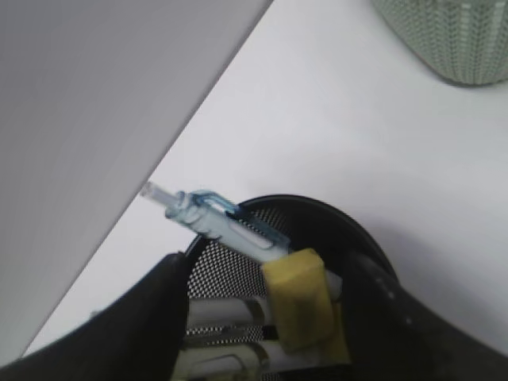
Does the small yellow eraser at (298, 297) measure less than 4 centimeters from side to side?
yes
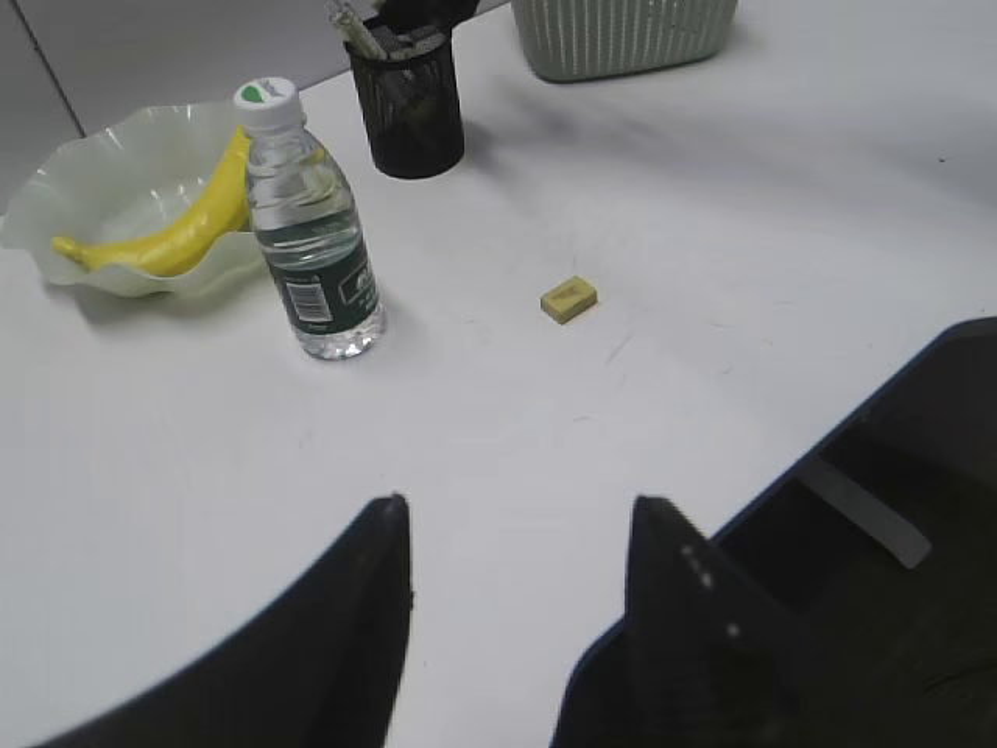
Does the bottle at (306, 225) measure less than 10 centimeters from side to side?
yes
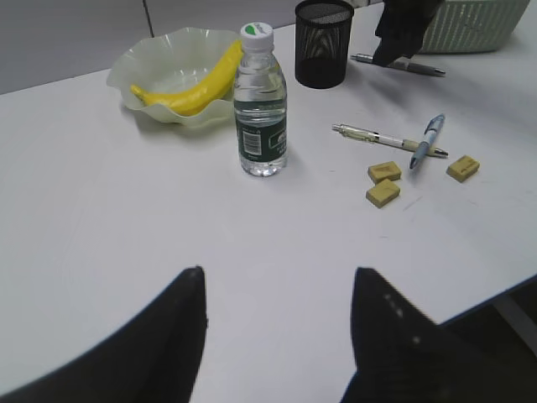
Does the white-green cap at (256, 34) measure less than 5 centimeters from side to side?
yes
